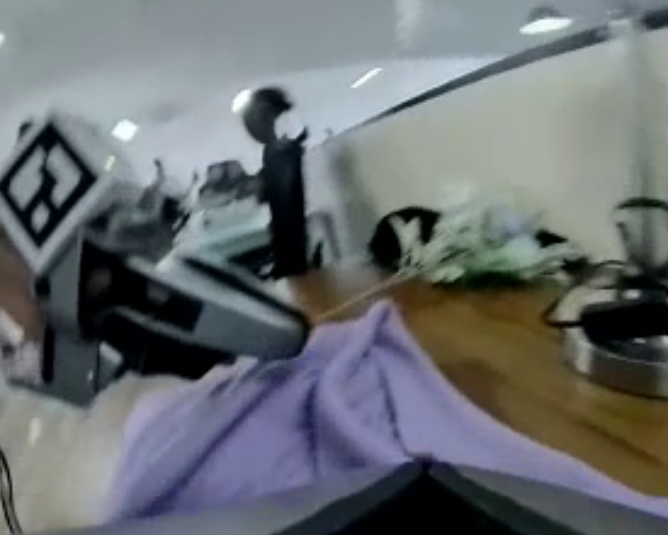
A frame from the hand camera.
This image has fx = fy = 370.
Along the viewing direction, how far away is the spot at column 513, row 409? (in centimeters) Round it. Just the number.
21

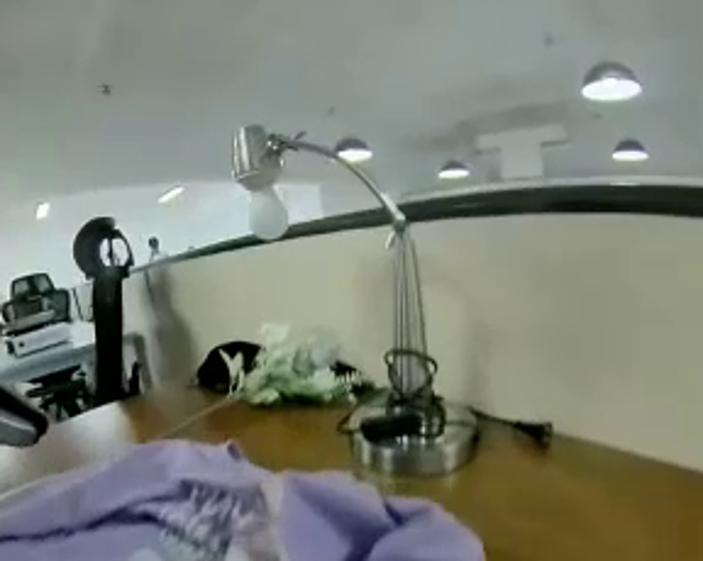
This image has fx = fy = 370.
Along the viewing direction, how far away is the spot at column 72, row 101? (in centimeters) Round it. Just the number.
318

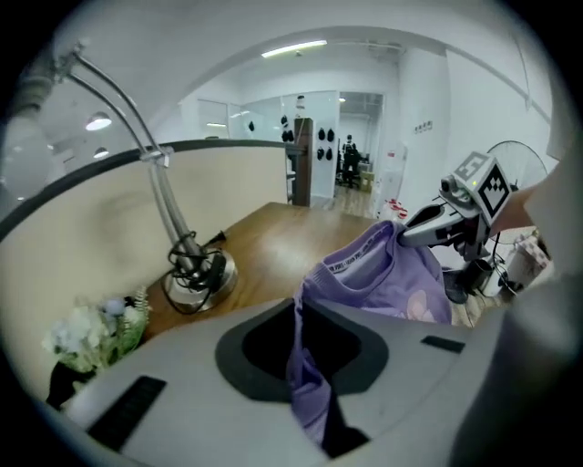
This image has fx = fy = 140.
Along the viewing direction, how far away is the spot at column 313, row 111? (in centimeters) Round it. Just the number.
238

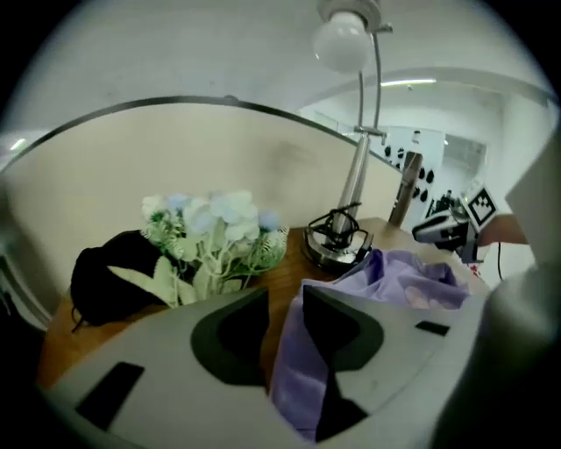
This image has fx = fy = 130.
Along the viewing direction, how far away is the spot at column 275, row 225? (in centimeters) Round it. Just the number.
19

